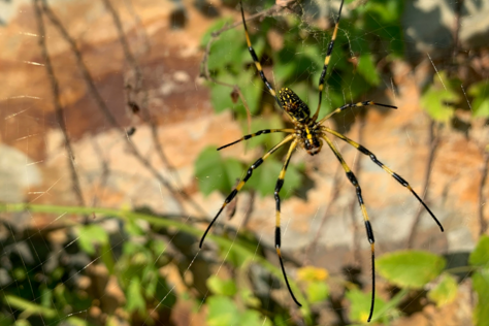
The spot at pixel (71,101) sits 0.438 m from the camera.
From the spot at pixel (177,237) to the green leaf at (410,267) it is 0.185 m.
Of the green leaf at (410,267) and the spot at pixel (319,225), the more remote from the camera is the spot at pixel (319,225).
Looking through the camera, the spot at pixel (177,237) is about 0.456 m away.
The spot at pixel (221,85) sits 0.344 m from the camera.
